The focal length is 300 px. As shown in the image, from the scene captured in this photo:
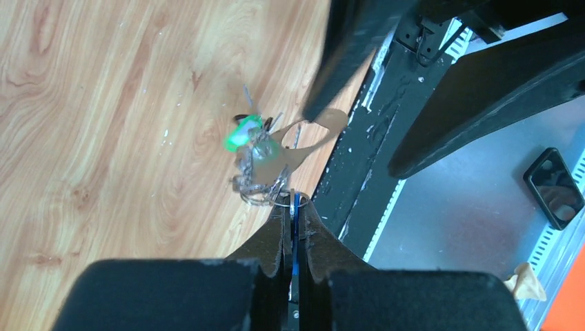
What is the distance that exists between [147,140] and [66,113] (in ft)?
0.289

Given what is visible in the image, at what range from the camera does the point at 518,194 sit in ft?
1.757

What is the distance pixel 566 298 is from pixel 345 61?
2.722 feet

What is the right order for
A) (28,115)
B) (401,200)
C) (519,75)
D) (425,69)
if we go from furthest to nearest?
(401,200) > (425,69) > (28,115) > (519,75)

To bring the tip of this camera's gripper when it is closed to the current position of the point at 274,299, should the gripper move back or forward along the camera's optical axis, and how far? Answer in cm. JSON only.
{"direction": "back", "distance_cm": 10.1}

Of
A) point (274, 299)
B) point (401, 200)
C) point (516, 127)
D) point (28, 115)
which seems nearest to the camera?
point (274, 299)

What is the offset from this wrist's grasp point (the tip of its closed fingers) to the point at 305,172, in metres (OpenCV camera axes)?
(0.012, -0.011, 0.275)

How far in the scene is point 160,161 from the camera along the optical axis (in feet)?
1.216

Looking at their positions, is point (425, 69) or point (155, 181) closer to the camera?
point (155, 181)

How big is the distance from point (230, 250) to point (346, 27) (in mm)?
359

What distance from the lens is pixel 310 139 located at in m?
0.417

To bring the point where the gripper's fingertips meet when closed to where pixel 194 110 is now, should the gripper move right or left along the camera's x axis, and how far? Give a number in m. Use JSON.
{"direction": "left", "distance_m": 0.128}

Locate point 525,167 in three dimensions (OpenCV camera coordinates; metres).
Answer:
(0.406, -0.002, 0.527)

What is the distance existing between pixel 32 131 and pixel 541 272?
87.0 centimetres

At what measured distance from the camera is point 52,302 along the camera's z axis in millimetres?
368

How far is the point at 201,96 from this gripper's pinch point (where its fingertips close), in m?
0.272

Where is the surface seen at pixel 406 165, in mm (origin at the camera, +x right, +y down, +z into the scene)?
(54, -1, 148)

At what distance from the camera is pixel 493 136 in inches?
19.51

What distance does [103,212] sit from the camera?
0.364m

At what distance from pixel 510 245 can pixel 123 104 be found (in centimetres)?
67.7

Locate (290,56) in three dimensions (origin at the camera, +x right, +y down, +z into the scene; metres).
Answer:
(-0.009, -0.146, 0.389)

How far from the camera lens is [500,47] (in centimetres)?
13.5

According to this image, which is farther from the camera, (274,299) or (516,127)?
(516,127)

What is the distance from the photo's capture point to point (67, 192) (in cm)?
35.0

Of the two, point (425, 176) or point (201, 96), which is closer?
point (201, 96)

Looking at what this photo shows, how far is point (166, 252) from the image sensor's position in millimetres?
394

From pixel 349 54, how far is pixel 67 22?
358 millimetres
